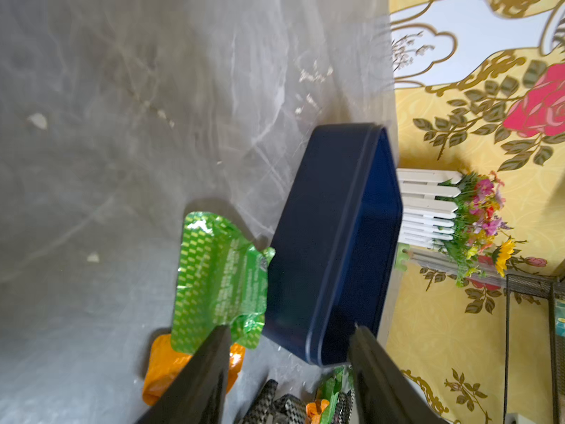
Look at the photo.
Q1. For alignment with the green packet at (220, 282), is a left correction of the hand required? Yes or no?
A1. yes

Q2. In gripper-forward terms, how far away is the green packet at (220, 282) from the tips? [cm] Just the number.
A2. 3.2

